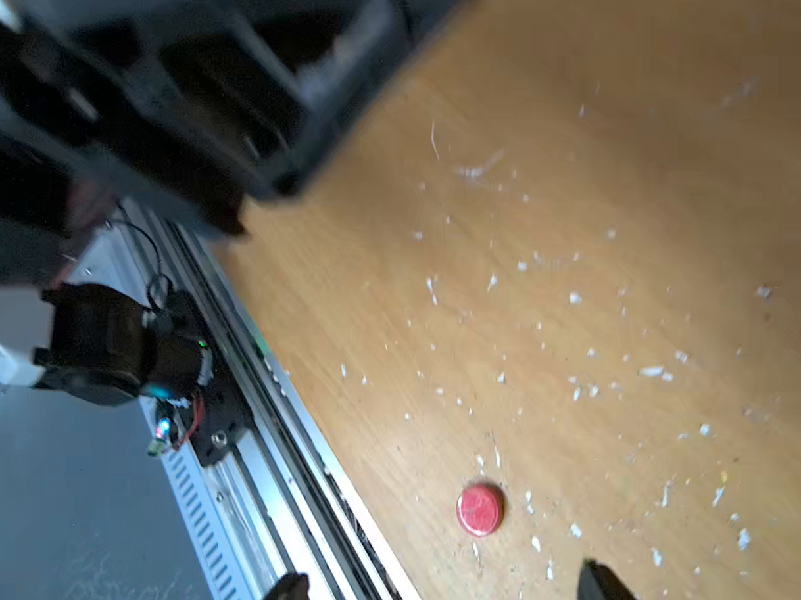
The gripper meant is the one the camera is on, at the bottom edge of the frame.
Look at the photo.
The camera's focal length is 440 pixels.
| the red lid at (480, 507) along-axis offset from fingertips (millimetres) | 178 |
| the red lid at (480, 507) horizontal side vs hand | right |
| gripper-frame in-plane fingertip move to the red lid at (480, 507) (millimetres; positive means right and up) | [33, -160] |
